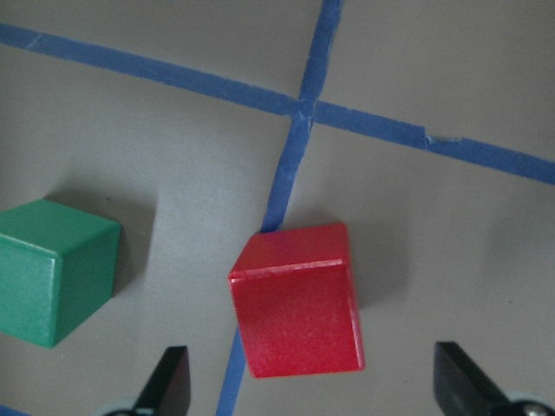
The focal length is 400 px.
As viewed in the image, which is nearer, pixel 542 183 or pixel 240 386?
pixel 542 183

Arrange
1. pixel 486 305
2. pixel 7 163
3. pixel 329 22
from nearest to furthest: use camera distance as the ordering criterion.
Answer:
1. pixel 329 22
2. pixel 486 305
3. pixel 7 163

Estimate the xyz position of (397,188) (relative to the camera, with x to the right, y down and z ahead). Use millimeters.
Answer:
(55, -9, 188)

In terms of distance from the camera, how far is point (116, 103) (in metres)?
0.198

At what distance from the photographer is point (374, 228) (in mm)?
195

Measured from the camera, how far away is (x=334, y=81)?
0.180 m

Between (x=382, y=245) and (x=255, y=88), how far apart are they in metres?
0.096

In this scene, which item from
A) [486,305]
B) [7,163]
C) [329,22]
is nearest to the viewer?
[329,22]

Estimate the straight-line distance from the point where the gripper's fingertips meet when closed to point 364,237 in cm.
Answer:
6.4

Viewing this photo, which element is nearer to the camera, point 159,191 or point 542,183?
point 542,183

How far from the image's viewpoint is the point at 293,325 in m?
0.160

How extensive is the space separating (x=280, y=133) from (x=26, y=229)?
124 millimetres

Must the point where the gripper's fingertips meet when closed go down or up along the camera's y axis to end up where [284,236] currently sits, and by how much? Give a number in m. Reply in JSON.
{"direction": "up", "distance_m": 0.044}

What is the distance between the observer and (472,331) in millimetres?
201

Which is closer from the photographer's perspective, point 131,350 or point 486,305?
point 486,305

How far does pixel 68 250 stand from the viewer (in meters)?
0.176

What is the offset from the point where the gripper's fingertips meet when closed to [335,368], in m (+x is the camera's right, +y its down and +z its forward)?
(0.011, 0.007, 0.001)

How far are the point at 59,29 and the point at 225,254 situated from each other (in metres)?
0.136

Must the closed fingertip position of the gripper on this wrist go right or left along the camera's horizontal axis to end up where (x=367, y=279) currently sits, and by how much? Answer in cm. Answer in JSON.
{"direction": "right", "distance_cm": 3.2}

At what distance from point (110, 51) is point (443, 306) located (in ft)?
0.668

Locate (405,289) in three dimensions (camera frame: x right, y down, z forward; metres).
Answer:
(0.063, 0.041, 0.201)

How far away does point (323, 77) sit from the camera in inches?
7.10

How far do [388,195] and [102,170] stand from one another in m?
0.145

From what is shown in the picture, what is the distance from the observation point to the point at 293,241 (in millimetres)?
182

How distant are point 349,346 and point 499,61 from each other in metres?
0.133

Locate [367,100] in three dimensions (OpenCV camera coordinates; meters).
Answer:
(0.039, -0.048, 0.180)

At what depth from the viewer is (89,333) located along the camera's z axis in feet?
0.781
